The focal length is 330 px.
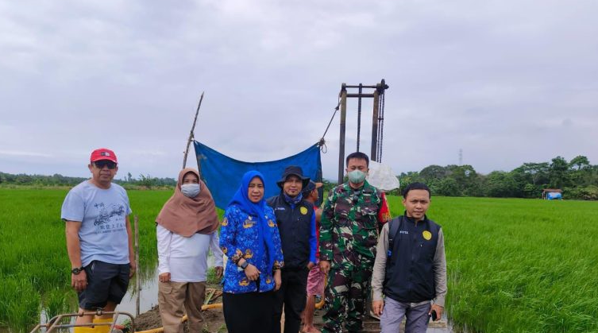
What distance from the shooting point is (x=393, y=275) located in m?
2.43

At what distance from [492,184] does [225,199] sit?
4341cm

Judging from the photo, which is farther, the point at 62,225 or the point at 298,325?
the point at 62,225

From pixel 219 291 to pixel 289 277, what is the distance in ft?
6.94

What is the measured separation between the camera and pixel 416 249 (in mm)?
2384

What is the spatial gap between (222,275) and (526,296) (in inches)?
142

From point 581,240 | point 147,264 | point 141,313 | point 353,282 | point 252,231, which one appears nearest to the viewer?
point 252,231

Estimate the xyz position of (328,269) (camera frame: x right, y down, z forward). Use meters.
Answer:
(0.25, 0.87, 2.81)

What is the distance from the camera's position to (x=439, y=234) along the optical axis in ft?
8.00

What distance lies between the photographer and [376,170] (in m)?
4.25

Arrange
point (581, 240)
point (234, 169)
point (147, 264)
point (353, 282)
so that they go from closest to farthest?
1. point (353, 282)
2. point (234, 169)
3. point (147, 264)
4. point (581, 240)

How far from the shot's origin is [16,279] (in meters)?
4.30

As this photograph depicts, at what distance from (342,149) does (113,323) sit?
312 cm

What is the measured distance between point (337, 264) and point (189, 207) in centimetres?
131

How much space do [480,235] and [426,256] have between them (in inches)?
257

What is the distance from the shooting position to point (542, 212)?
45.6ft

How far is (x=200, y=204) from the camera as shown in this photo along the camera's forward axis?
8.91ft

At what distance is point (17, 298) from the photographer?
12.0ft

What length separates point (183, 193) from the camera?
8.77 feet

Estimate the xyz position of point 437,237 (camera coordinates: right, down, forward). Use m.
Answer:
(1.01, 0.52, 2.41)

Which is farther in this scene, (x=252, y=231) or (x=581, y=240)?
(x=581, y=240)

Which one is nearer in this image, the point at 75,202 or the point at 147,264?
the point at 75,202

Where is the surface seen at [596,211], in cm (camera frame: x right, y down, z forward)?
(1392, 212, 1553)
